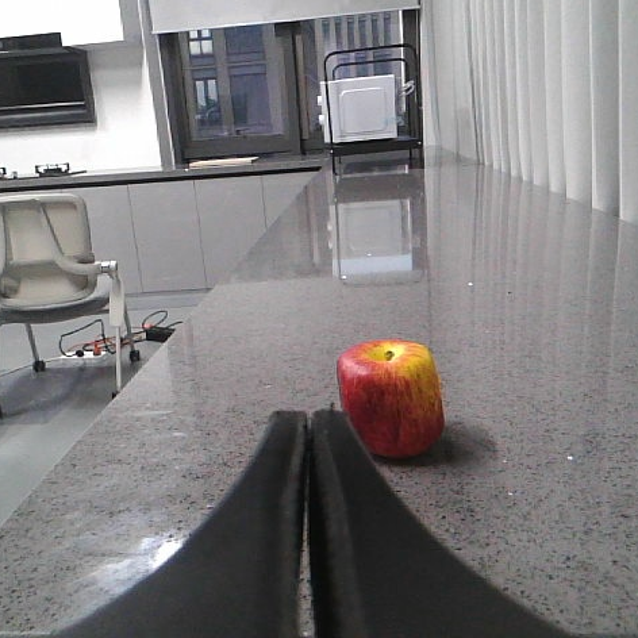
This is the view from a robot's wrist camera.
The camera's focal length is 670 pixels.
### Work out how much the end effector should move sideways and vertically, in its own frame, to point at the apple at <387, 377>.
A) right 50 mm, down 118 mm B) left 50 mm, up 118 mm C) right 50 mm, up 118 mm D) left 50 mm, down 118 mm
A

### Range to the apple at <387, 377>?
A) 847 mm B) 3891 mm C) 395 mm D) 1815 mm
C

